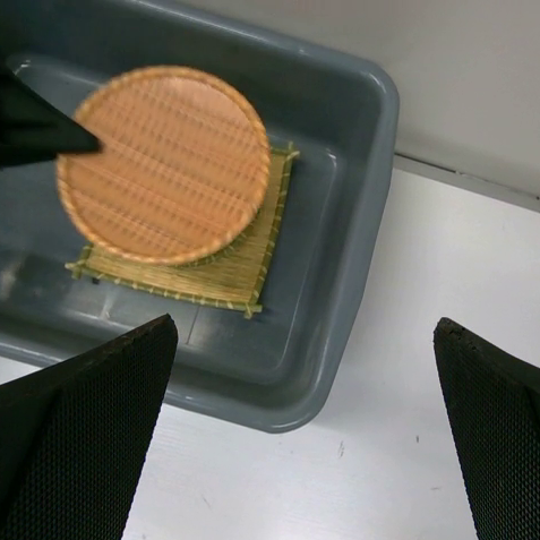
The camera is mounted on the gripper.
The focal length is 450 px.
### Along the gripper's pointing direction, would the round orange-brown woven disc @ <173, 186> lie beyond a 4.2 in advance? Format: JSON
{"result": true}

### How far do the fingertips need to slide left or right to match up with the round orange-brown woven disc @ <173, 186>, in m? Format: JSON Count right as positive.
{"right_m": -0.125}

